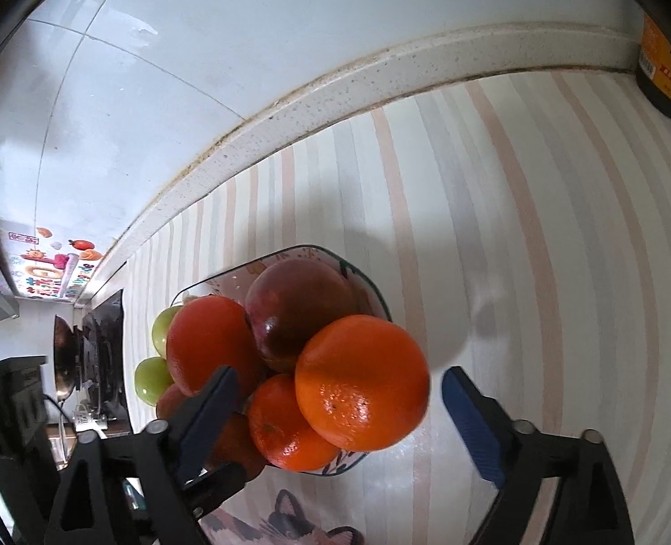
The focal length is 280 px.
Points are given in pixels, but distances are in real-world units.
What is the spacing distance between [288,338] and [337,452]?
2.96 inches

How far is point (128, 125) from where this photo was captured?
0.184m

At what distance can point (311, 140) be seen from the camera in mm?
238

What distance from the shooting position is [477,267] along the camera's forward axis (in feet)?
0.498

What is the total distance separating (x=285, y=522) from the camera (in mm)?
181

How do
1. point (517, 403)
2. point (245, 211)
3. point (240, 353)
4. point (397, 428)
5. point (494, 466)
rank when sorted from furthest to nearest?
point (245, 211)
point (240, 353)
point (517, 403)
point (397, 428)
point (494, 466)

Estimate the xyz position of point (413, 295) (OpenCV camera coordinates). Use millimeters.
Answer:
(49, 14, 169)

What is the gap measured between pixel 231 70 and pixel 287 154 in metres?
0.103

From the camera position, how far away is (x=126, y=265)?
0.460m

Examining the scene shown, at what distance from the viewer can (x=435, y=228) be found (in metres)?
0.169

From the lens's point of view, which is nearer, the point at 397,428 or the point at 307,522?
the point at 397,428

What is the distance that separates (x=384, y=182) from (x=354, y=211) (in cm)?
3.1

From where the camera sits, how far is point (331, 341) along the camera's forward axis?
10.8 centimetres

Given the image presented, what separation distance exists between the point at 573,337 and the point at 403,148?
173mm

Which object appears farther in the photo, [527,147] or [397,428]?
[527,147]

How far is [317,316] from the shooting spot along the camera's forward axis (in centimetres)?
13.3

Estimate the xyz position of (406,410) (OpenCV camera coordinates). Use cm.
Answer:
(2.7, 5.2, 9.4)

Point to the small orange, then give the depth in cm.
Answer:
[361,383], 9.6 cm
